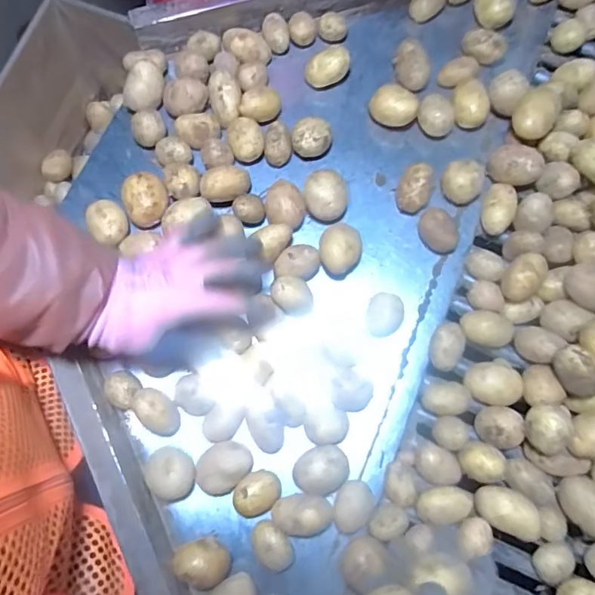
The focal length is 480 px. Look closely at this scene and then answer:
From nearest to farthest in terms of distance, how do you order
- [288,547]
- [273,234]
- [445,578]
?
[445,578] < [288,547] < [273,234]

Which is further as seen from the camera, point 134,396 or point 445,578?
point 134,396

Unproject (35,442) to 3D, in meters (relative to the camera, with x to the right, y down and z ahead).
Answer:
(-0.192, 0.106, 0.349)

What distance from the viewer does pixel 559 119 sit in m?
0.53

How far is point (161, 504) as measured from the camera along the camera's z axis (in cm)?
45.2

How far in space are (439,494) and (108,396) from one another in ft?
1.06

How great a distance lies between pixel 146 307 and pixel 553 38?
0.57 m

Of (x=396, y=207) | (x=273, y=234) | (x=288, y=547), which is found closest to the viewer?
(x=288, y=547)

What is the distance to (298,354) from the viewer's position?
0.47 m

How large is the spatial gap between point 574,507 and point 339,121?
18.56 inches

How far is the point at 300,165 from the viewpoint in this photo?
554 mm

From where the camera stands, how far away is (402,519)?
1.439ft

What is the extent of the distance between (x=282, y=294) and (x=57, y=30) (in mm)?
510

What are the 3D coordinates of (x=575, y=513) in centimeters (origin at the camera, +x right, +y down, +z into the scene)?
(26.0, 20.1, 44.6)

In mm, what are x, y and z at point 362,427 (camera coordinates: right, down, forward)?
(65, 130, 478)

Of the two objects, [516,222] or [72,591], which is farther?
[516,222]

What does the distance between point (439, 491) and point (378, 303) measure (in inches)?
7.30

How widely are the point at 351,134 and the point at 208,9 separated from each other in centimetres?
21.2

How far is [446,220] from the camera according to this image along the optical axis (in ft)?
1.63

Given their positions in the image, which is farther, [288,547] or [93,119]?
[93,119]

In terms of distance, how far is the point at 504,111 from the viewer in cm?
53.9

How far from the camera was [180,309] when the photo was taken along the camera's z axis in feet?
1.34

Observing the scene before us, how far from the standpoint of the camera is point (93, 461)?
1.377 ft
